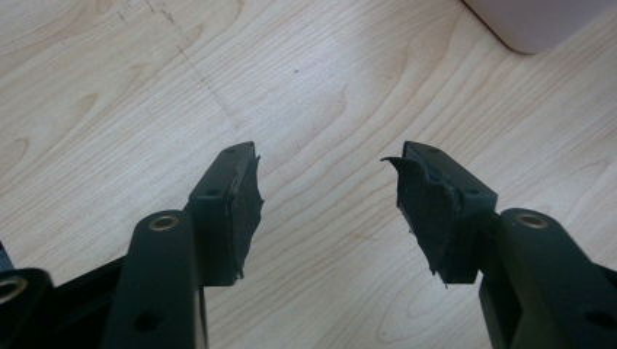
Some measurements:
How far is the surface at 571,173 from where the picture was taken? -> roughly 19cm
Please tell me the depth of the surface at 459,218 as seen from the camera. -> roughly 8cm
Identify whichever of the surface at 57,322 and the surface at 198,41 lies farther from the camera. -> the surface at 198,41
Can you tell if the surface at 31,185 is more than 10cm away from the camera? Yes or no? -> yes
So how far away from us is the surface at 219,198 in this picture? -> roughly 8cm
